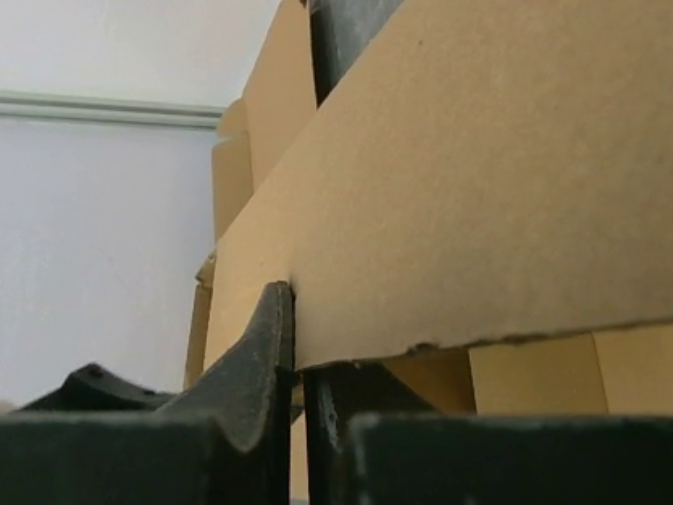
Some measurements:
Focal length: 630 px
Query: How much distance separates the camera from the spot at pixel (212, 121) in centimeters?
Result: 97.2
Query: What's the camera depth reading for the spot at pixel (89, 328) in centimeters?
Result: 82.9
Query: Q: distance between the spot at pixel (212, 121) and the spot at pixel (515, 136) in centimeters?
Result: 94.9
